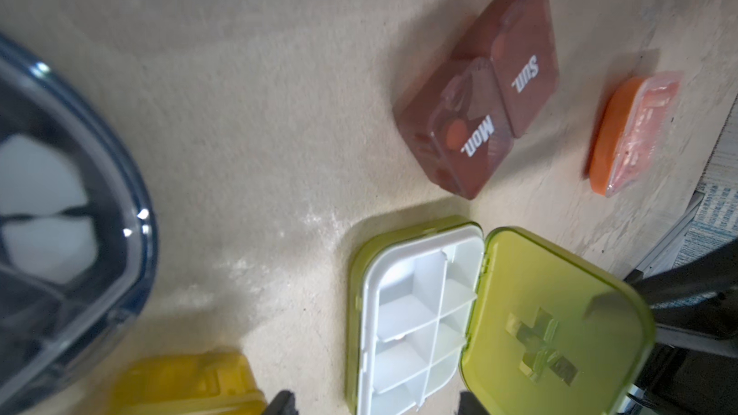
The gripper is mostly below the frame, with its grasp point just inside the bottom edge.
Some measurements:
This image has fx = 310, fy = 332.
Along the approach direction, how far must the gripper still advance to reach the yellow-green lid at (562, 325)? 3.7 centimeters ahead.
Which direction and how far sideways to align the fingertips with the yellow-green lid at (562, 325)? 7.8 centimeters to the right.
